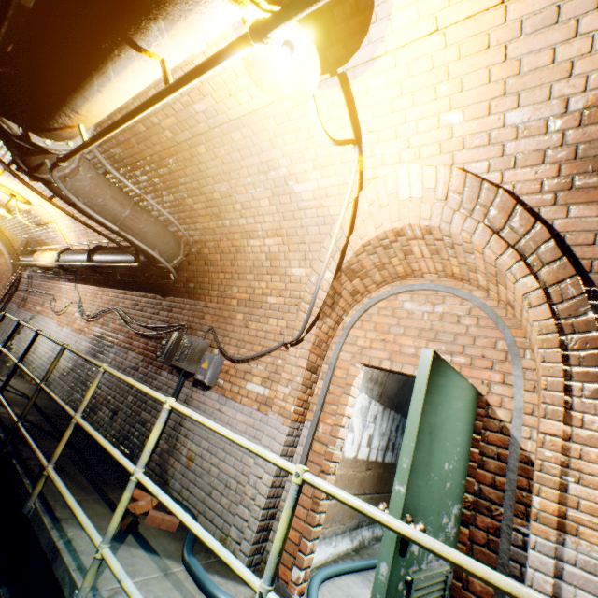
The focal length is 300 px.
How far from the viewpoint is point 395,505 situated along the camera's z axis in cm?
167

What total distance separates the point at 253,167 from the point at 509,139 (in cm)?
236

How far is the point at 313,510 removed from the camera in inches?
110

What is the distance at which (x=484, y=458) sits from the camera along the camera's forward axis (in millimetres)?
2332

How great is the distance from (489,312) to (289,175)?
2.36m

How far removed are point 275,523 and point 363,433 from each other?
174cm

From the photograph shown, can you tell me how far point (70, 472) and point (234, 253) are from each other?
319 centimetres

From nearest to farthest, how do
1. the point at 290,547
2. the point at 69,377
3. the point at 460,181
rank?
the point at 460,181, the point at 290,547, the point at 69,377

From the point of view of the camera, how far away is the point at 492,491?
2.22 metres

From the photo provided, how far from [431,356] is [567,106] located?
5.61 feet

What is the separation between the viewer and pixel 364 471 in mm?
4363

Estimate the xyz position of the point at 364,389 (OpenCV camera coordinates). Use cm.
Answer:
(91, 125, 414)

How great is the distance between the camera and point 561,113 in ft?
6.00

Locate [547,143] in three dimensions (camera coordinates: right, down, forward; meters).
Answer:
(1.61, -1.01, 1.94)

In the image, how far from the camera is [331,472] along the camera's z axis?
291 cm

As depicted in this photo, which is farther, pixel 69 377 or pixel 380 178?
pixel 69 377

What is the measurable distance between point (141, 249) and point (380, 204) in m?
2.85

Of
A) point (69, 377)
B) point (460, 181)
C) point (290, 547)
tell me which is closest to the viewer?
point (460, 181)

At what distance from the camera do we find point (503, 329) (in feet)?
8.59

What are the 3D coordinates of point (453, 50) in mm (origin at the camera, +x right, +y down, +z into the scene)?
(971, -1557, 1877)

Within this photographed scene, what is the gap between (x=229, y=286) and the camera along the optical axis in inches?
172

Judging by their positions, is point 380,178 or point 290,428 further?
point 290,428

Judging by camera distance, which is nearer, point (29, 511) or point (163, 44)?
point (163, 44)
